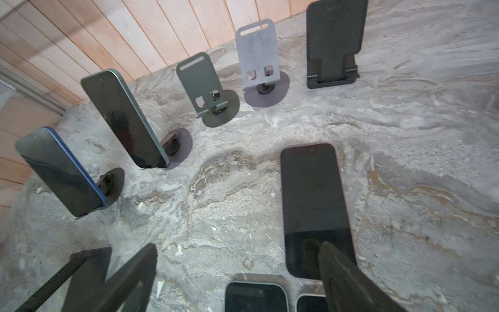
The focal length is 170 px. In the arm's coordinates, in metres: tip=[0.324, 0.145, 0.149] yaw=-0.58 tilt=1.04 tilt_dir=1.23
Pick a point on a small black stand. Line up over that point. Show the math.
Small black stand: pixel (335, 17)
Spot straight below the gripper: (283, 259)
Gap right in the image: about 0.111 m
Gap up in the image: about 0.252 m
Image right, in the arm's axes = (cos(yaw), sin(yaw)) = (cos(-0.58), sin(-0.58)) = (0.836, -0.548)
Image up, in the arm's axes = (-sin(yaw), cos(yaw)) = (0.548, 0.836)
Move = gap right * image right + gap up * image up = 0.111 * (0.836, -0.548) + 0.252 * (0.548, 0.836) = (0.231, 0.150) m
Target = tip + move = (0.324, 0.145) + (0.231, 0.150) = (0.555, 0.295) m
Distance to move = sqrt(0.231^2 + 0.150^2) = 0.275 m
Lined up before moving (within 0.02 m)? 0.275 >= 0.02, so no
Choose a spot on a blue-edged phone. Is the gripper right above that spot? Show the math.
Blue-edged phone: pixel (42, 148)
Spot straight below the gripper: (283, 259)
Gap right in the image: about -0.347 m
Gap up in the image: about 0.141 m
Image right, in the arm's axes = (cos(yaw), sin(yaw)) = (cos(-0.58), sin(-0.58)) = (0.836, -0.548)
Image up, in the arm's axes = (-sin(yaw), cos(yaw)) = (0.548, 0.836)
Move = gap right * image right + gap up * image up = -0.347 * (0.836, -0.548) + 0.141 * (0.548, 0.836) = (-0.213, 0.308) m
Target = tip + move = (0.324, 0.145) + (-0.213, 0.308) = (0.111, 0.453) m
Distance to move = sqrt((-0.213)^2 + 0.308^2) = 0.374 m
Lined up (within 0.02 m)? 0.374 >= 0.02, so no
